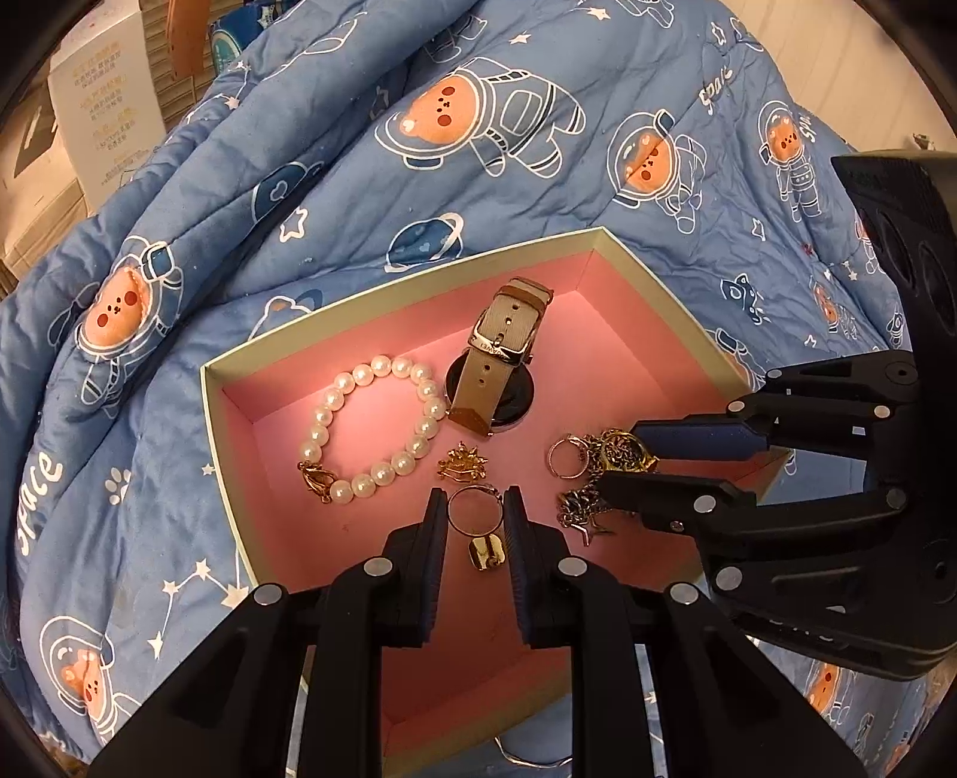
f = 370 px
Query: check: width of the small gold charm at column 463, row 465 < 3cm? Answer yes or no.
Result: yes
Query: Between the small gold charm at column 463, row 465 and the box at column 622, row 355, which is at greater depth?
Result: box
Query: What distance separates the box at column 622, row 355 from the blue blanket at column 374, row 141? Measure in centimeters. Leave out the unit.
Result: 18.2
